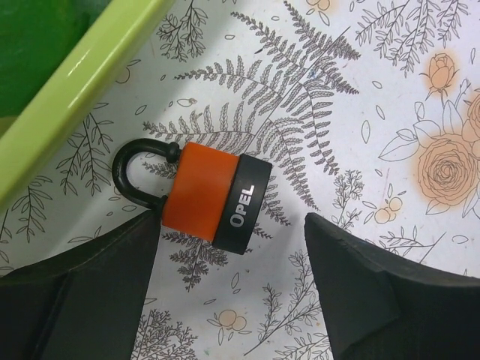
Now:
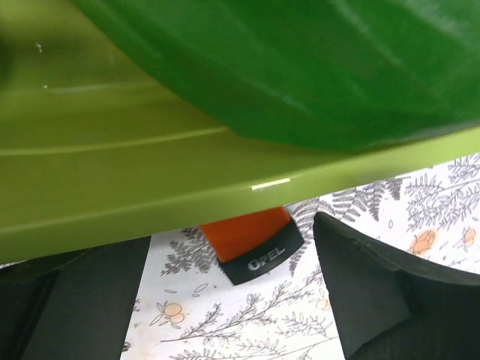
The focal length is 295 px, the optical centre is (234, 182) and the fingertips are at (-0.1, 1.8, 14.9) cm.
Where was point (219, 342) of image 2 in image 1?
[304, 323]
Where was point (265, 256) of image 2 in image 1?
[240, 205]
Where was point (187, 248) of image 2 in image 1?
[189, 252]
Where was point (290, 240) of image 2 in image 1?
[252, 172]
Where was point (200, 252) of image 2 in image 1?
[204, 248]
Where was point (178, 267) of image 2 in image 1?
[196, 275]
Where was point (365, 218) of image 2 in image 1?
[340, 100]
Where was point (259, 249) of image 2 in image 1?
[230, 200]
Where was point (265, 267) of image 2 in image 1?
[248, 217]
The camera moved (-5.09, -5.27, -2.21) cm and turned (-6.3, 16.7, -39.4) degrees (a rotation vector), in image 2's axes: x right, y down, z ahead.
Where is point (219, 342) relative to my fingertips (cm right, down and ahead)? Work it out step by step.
Same point in image 1: (304, 323)
Lens distortion: small
With the camera's turn undone = (304, 323) rotated by (6.3, -16.7, 39.4) degrees = (131, 273)
Disparity in x = 131 − 219 = -88 px
Pixels from centre = 131 − 234 = -103 px
Depth = (focal length × move right − pixels from centre × move ahead) ÷ disparity = (295 × (-5.09) − (-103) × (-2.21)) ÷ (-88) = (-1501.55 − 227.63) ÷ (-88) = -1729.18 ÷ (-88) = 19.6 cm
Right of the camera = (x − centre x) × depth ÷ focal length = (219 − 234) × 19.6 ÷ 295 = -1.0 cm
Down from the camera = (y − centre y) × depth ÷ focal length = (342 − 182) × 19.6 ÷ 295 = 10.6 cm
Offset = (right, down, depth) − fingertips = (-1.0, 10.6, 19.6) − (-0.1, 1.8, 14.9) = (-0.9, 8.8, 4.7) cm
Between the fingers? no
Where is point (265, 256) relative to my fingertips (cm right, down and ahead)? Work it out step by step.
Same point in image 1: (240, 205)
Lens distortion: small
With the camera's turn undone = (240, 205) rotated by (6.3, -16.7, 39.4) degrees = (153, 144)
Disparity in x = 153 − 265 = -112 px
Pixels from centre = 153 − 234 = -81 px
Depth = (focal length × move right − pixels from centre × move ahead) ÷ disparity = (295 × (-5.09) − (-81) × (-2.21)) ÷ (-112) = (-1501.55 − 179.01) ÷ (-112) = -1680.56 ÷ (-112) = 15.0 cm
Right of the camera = (x − centre x) × depth ÷ focal length = (265 − 234) × 15.0 ÷ 295 = 1.6 cm
Down from the camera = (y − centre y) × depth ÷ focal length = (256 − 182) × 15.0 ÷ 295 = 3.8 cm
Offset = (right, down, depth) − fingertips = (1.6, 3.8, 15.0) − (-0.1, 1.8, 14.9) = (1.7, 2.0, 0.1) cm
Between the fingers? maybe
